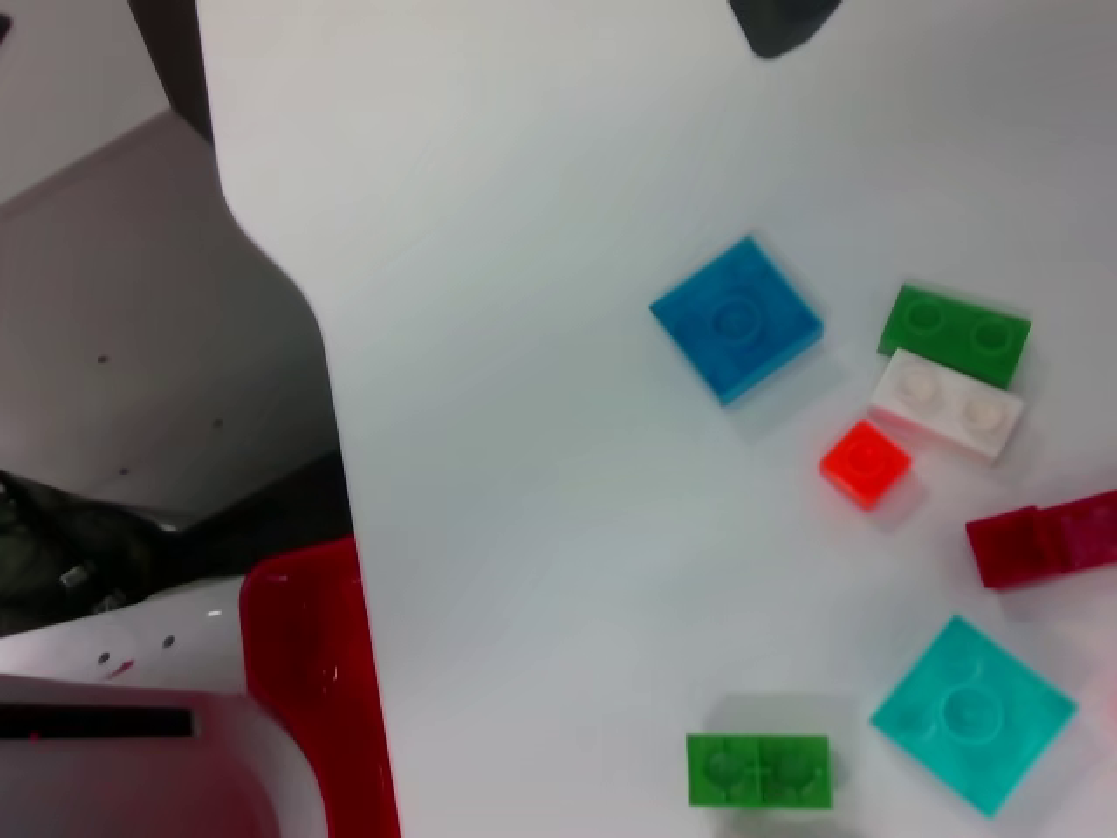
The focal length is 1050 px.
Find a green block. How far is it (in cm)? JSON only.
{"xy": [971, 339], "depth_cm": 25.6}
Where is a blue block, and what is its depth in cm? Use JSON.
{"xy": [971, 711], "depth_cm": 23.1}
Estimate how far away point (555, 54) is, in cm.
31.1
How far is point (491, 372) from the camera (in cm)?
28.8
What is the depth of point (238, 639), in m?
0.81
